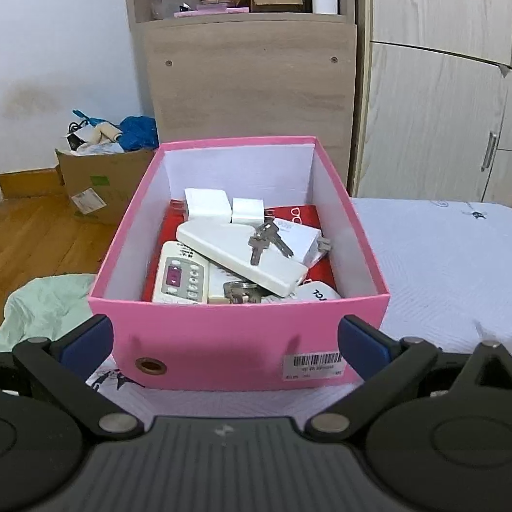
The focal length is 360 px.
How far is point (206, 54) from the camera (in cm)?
69.4
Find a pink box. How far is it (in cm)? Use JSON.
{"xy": [210, 346], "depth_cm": 24.6}
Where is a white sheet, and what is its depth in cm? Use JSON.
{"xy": [465, 278], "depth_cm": 36.2}
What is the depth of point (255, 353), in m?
0.25
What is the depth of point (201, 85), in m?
0.74
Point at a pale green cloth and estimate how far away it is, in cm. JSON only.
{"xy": [52, 305], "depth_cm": 79.1}
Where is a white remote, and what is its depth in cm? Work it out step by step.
Location: (183, 270)
Opposite edges: (157, 270), (207, 279)
Size in the image = sqrt((207 - 157)^2 + (279 - 270)^2) = 51 px
Actual size: about 5.0 cm
Depth = focal length * actual size / size in the image = 360 * 5.0 / 51 = 35.3 cm
